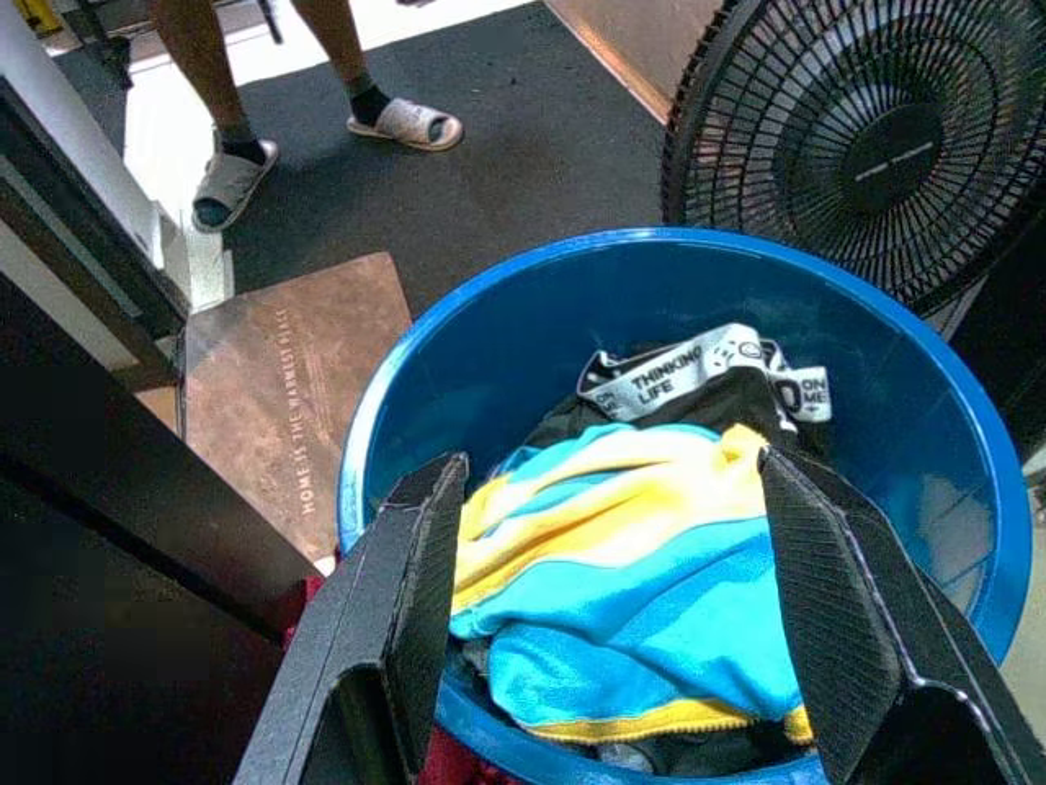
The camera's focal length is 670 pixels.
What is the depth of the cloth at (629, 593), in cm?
34.1
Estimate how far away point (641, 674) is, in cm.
32.5
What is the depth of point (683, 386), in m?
0.441
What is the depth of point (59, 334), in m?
0.333
